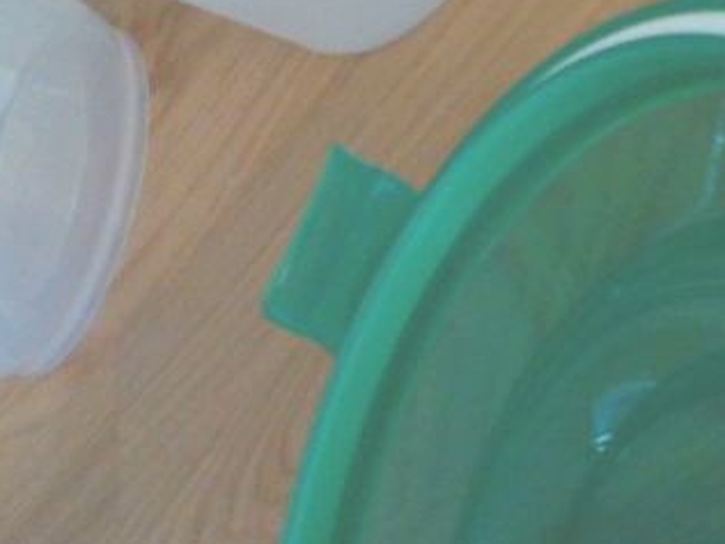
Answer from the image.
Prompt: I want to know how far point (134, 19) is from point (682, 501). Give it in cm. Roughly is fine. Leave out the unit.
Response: 26

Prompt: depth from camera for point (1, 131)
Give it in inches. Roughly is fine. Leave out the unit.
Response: 14

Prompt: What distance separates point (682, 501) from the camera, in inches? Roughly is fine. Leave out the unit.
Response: 7

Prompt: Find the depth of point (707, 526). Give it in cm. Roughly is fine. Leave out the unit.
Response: 18

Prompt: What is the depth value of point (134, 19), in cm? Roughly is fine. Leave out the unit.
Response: 40

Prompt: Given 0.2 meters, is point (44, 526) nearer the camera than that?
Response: No.

